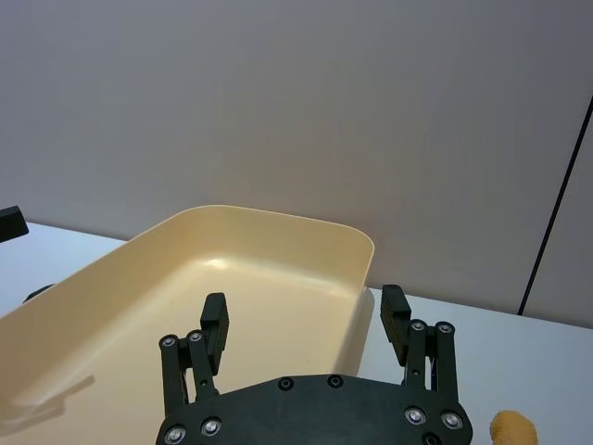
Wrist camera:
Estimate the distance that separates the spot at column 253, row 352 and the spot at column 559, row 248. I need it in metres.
Around 0.325 m, point to point.
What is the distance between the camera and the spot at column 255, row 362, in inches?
Close to 13.4 in.
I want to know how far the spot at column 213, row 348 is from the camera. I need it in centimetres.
Maybe 14.9 cm.
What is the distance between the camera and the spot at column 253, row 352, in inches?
Around 13.8 in.
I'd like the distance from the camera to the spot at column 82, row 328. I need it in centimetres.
33.9 cm.
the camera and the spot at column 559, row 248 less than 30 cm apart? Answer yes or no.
No.
